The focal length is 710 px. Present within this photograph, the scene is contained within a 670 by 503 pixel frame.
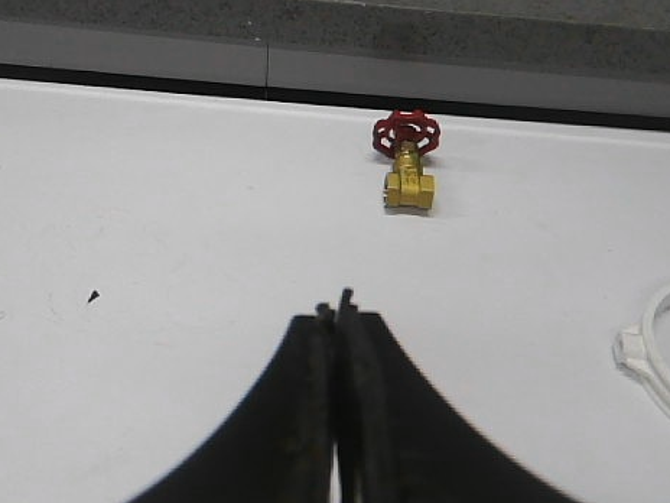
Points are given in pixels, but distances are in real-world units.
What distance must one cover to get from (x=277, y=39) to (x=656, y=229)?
32.2 centimetres

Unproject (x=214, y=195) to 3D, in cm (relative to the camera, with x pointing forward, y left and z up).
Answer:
(50.7, 8.7, 4.0)

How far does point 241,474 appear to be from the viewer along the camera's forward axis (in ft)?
0.245

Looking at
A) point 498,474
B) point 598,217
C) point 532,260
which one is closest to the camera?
point 498,474

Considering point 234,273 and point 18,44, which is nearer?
point 234,273

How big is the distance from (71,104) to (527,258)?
0.377 m

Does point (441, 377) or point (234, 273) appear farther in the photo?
point (234, 273)

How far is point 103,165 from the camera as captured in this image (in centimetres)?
52.0

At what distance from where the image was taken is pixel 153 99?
588 mm

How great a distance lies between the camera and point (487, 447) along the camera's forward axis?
81 mm

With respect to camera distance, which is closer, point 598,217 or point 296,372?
point 296,372

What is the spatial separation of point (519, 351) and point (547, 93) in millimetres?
262

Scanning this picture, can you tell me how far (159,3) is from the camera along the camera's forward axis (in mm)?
540

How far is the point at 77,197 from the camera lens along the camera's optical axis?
49.4 centimetres

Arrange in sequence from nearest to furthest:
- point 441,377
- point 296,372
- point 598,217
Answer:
point 296,372, point 441,377, point 598,217

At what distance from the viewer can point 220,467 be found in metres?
0.077

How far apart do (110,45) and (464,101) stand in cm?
30.0

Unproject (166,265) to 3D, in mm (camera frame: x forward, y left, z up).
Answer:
(455, 108, -9)

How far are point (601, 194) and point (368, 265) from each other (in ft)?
0.665

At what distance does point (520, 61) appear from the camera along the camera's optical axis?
22.39 inches

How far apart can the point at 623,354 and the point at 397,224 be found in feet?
0.545

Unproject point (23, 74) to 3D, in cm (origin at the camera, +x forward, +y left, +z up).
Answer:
(59.2, 26.3, 15.0)

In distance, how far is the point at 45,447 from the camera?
1.188 feet
